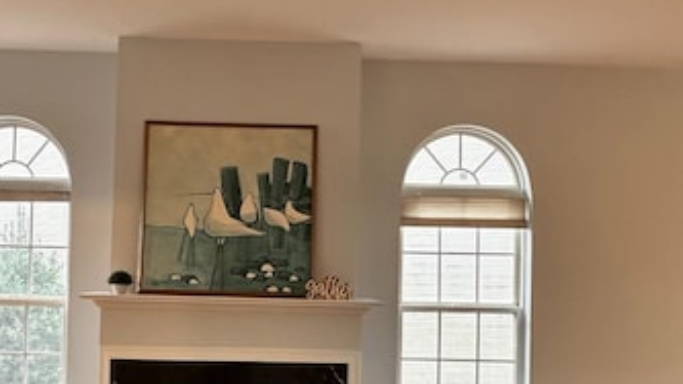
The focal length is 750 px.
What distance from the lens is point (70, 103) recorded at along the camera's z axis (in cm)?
412

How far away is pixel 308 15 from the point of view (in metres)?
3.54

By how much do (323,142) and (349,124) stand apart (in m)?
0.17

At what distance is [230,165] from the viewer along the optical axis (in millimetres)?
3832

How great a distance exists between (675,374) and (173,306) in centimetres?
286

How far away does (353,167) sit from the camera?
3.91m

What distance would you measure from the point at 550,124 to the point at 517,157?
25cm

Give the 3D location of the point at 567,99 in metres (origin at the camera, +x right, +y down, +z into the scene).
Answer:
(1.27, -0.52, 4.49)

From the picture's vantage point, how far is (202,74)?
3.86 meters

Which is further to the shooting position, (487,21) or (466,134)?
(466,134)

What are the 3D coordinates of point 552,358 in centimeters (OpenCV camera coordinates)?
(118, 94, 433)

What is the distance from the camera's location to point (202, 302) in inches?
142

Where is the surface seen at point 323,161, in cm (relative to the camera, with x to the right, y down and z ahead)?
(-10, -16, 390)

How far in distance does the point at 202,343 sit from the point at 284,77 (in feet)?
4.68

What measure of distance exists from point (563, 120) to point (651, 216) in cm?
74

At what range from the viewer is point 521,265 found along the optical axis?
4.47 meters

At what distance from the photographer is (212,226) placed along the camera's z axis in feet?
12.4

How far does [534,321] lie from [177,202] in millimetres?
2113

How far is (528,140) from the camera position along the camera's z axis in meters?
4.45

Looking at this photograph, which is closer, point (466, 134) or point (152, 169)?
point (152, 169)

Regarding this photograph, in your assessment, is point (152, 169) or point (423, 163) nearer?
point (152, 169)
